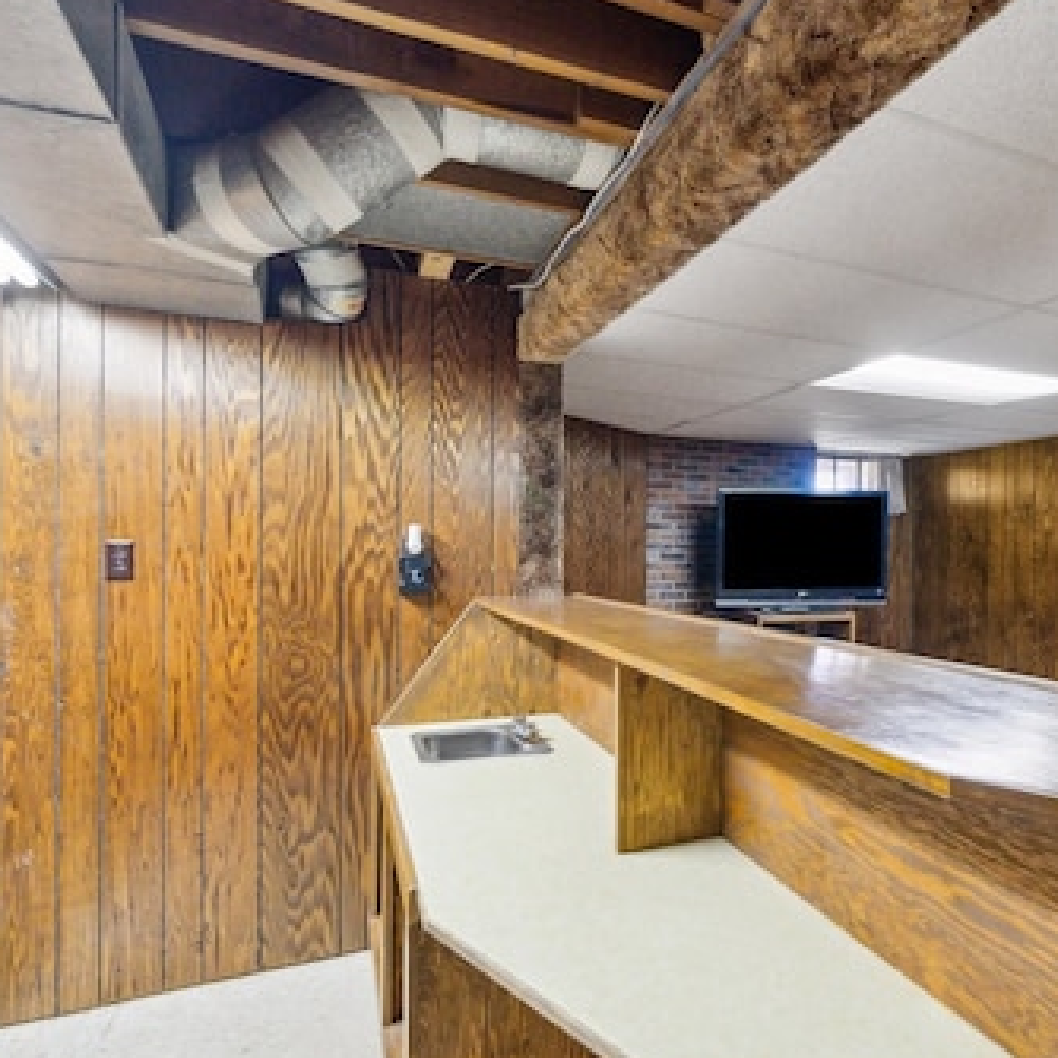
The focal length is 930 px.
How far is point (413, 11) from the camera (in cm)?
153.3
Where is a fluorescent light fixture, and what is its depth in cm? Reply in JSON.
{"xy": [948, 381], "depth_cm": 330.2}
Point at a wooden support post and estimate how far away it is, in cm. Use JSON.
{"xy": [666, 764], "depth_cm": 168.6}
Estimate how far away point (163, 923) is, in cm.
256.6
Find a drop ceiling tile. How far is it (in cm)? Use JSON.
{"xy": [961, 213], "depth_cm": 180.0}
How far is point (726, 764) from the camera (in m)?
1.701
